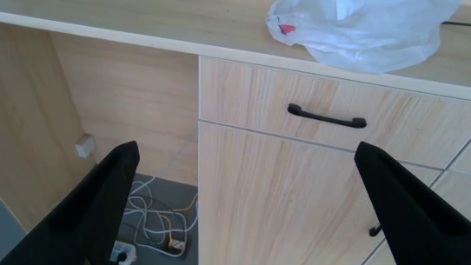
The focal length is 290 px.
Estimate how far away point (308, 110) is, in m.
0.466
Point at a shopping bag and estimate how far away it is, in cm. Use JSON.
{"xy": [368, 35], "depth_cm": 36.2}
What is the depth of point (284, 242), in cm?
73.4
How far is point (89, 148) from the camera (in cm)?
129.9
